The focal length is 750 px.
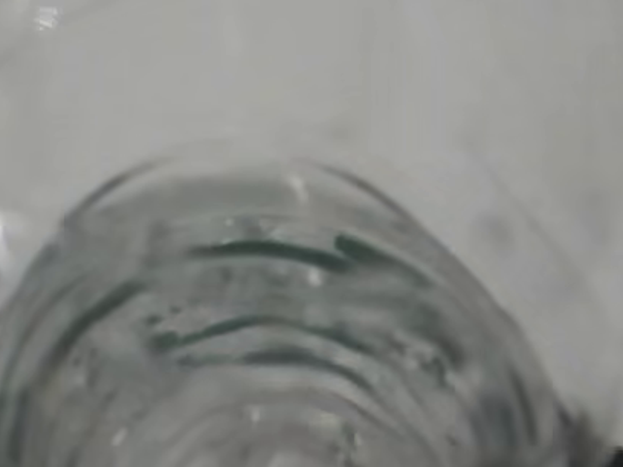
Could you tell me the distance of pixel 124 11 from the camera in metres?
0.30

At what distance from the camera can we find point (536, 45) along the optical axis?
0.30 metres

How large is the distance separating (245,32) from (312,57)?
0.03 meters

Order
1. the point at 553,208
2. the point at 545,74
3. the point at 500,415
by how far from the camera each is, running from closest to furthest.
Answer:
the point at 500,415 → the point at 553,208 → the point at 545,74

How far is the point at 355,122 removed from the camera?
0.26 m

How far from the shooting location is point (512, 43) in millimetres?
297

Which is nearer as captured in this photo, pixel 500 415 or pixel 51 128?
pixel 500 415

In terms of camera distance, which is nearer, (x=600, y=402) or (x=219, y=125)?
(x=600, y=402)

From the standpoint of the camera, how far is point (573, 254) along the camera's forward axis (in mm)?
215

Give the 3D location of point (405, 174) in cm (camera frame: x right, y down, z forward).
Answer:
(2.9, -1.9, 23.7)

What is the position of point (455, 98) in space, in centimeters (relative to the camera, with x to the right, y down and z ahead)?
(5.1, -4.8, 26.9)

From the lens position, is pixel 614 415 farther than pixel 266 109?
No

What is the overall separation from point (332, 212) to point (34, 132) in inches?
4.22

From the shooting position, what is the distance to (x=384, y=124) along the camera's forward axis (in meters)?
0.26

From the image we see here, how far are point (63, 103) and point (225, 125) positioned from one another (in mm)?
60

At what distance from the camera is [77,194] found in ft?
0.75

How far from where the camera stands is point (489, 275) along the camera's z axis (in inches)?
8.16

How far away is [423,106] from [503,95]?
0.03 metres

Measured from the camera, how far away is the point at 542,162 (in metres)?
0.24

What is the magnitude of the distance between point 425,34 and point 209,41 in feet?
0.28

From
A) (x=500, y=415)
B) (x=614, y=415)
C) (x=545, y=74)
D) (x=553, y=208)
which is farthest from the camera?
(x=545, y=74)

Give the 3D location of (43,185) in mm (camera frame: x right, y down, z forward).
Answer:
(-84, -15, 230)

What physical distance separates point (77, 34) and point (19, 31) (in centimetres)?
2.3
